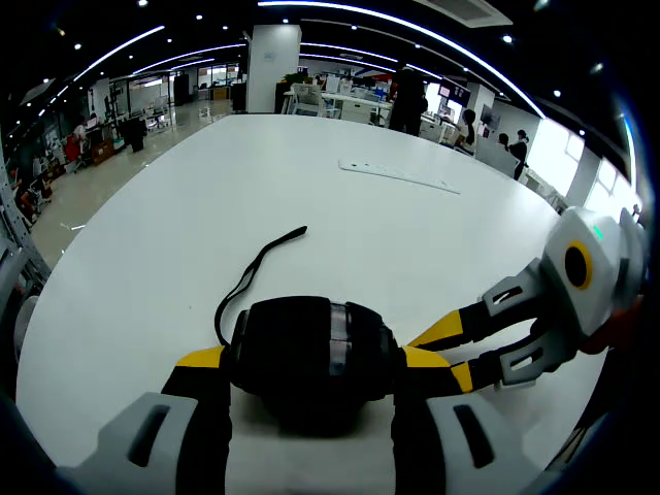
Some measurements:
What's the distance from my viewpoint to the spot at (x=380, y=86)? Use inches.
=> ~155.5 inches
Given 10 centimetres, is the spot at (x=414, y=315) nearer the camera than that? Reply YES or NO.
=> NO
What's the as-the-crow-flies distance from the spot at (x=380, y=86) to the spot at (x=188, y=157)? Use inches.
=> ~212.9 inches
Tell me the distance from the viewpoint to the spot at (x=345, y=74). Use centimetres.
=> ~431.1 centimetres
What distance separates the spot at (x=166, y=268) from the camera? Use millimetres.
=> ~184 millimetres
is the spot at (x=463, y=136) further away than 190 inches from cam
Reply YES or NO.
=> NO
